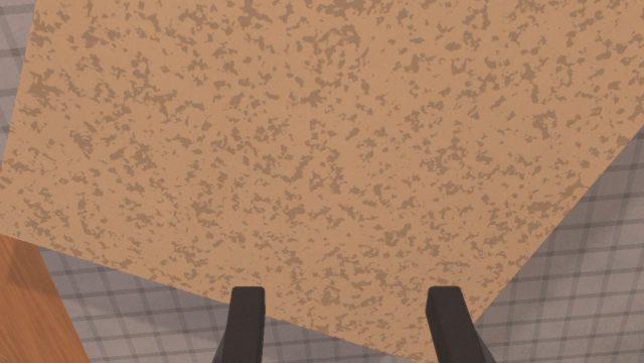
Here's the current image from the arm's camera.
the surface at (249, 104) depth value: 188 mm
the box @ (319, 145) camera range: 197 mm
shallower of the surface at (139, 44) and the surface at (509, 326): The surface at (139, 44)
